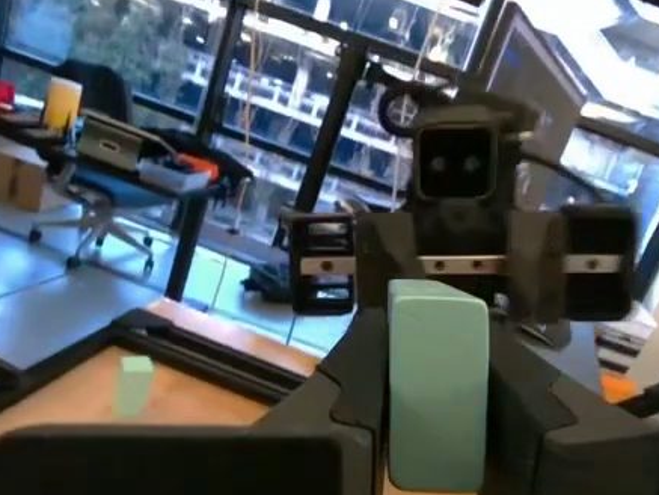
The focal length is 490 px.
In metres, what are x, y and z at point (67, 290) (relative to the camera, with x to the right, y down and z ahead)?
(-1.288, 0.213, 2.550)

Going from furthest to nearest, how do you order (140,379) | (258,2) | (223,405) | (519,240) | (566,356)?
(258,2)
(566,356)
(223,405)
(140,379)
(519,240)

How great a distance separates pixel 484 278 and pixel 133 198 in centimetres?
296.0

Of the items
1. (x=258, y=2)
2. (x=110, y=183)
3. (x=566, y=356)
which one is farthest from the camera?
(x=258, y=2)

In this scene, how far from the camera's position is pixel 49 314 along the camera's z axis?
2.291m

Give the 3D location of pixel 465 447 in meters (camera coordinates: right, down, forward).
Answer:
(0.022, 0.032, 0.076)

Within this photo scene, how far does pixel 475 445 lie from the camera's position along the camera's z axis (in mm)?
76

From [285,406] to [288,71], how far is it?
3540 mm

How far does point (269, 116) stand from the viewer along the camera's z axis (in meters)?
3.454

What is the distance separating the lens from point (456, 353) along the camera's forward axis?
0.249 ft

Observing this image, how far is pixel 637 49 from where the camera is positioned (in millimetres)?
2977

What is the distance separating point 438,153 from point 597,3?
138.57 inches

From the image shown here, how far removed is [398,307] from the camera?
7.6 centimetres

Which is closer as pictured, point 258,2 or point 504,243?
point 504,243

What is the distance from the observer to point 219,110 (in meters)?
3.504

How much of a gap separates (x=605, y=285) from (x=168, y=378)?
557mm

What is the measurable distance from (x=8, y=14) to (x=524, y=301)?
4416mm

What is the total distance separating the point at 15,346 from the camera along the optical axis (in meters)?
2.004

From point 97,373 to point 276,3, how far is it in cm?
324.3

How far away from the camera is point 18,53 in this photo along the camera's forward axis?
3.644m

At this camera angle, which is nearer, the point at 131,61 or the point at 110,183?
the point at 110,183

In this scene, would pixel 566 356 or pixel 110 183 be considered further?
pixel 110 183

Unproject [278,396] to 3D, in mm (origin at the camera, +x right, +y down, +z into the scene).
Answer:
(-66, 197, 656)
